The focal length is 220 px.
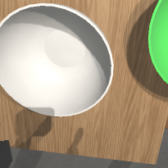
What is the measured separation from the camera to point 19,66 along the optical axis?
1.221ft

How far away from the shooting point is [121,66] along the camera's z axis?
1.232 ft

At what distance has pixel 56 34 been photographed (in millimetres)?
364

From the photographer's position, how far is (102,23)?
344mm

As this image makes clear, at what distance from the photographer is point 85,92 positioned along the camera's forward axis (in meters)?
0.370
